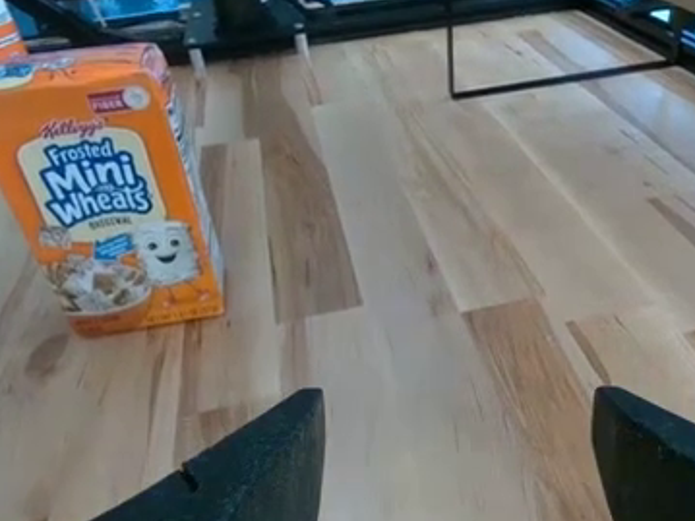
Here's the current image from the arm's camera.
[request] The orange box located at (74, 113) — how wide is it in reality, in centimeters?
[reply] Probably around 7.7 cm.
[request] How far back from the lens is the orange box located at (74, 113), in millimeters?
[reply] Estimated at 245 mm.
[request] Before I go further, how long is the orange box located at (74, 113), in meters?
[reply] Looks like 0.127 m.
